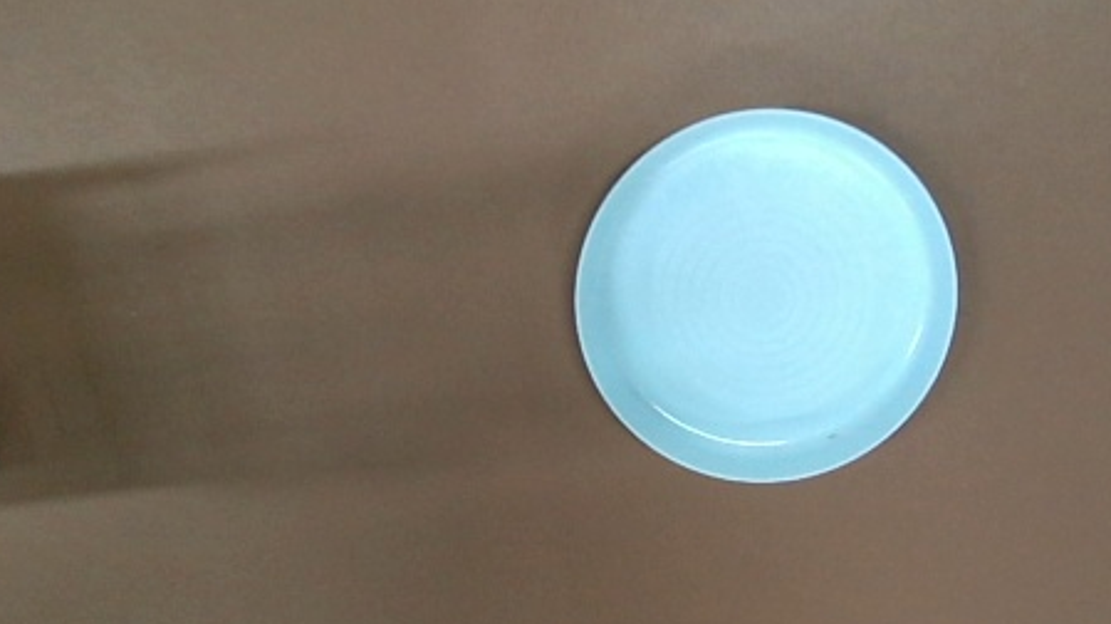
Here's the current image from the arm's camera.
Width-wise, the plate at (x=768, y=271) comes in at 18.7 cm.
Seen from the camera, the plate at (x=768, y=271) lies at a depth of 47.7 cm.
